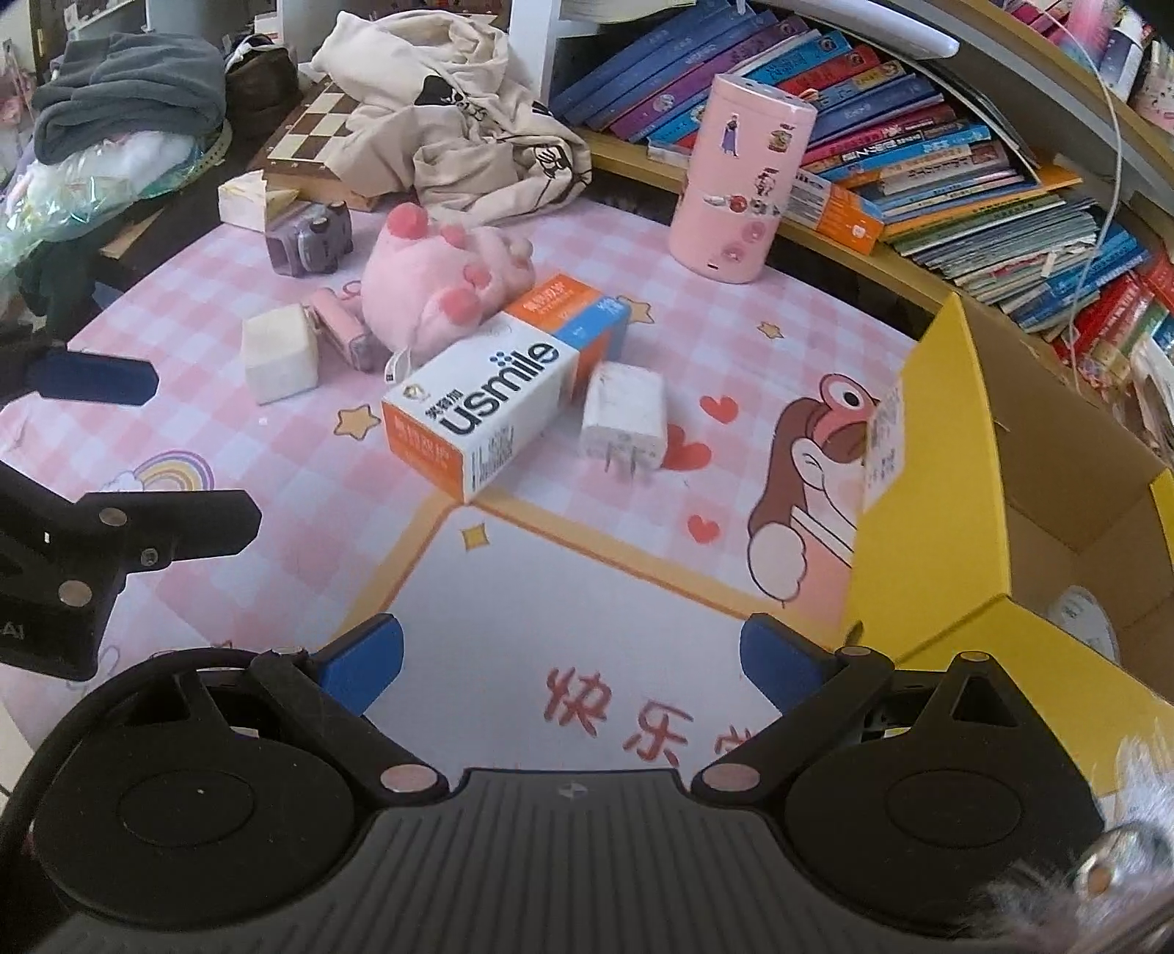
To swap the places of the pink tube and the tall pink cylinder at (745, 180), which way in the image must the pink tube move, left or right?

Right

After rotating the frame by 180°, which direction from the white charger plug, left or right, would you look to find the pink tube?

Right

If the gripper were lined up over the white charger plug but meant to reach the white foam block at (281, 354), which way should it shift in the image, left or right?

Left

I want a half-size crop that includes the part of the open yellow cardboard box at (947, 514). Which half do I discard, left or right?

Left

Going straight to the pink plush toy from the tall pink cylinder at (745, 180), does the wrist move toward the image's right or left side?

Left

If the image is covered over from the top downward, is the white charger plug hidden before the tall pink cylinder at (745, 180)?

No

